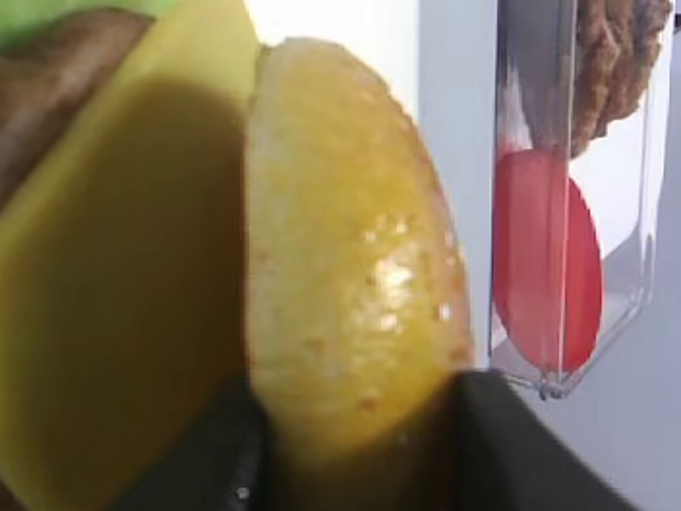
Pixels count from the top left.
### Estimate the camera's range to point (144, 266). (in millimeters)
Around 146mm.

### Now determine: the cheese at (101, 322) or the bun at (351, 302), which is farther from the camera?
That's the cheese.

### Find the distance between the bun at (351, 302) and the cheese at (101, 322). (in millimeters)
That's roughly 49mm.

